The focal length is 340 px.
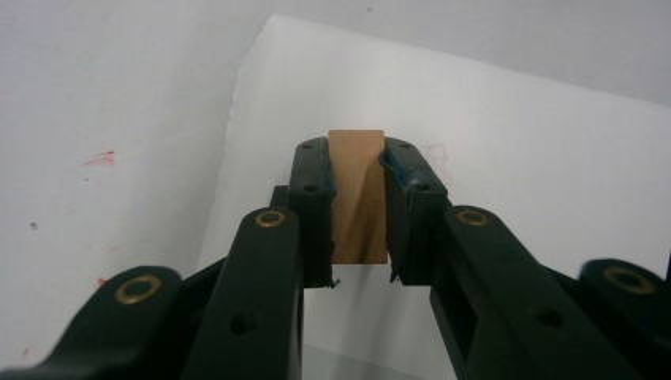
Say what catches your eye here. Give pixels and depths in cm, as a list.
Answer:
- small wooden block (358,195): 10.0 cm

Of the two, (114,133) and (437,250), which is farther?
(114,133)

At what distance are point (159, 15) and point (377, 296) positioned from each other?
13.0 centimetres

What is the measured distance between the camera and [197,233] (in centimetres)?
11.9

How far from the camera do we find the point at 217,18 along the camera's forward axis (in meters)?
0.127

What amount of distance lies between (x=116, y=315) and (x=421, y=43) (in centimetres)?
12.0

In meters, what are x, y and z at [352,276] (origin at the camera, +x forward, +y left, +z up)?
(0.115, -0.005, -0.029)

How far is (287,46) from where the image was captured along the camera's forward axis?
0.409 ft

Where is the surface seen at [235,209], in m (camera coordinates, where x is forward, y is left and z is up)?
(0.119, 0.035, -0.007)

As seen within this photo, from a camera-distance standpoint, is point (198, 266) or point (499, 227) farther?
point (198, 266)

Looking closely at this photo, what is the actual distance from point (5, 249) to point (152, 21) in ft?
0.317

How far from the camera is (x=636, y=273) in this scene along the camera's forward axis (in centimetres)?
6.4

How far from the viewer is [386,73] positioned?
12.2 cm

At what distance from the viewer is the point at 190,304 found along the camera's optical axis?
6.7cm

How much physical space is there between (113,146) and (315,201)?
8.9 cm

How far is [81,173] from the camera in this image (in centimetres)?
12.2

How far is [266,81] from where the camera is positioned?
0.405 feet
